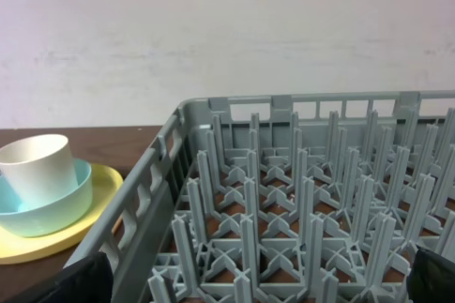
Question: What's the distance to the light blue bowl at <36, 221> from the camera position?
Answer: 0.332m

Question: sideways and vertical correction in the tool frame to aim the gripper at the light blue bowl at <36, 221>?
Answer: Left by 0.242m and down by 0.121m

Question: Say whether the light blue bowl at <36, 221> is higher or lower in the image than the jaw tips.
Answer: Higher

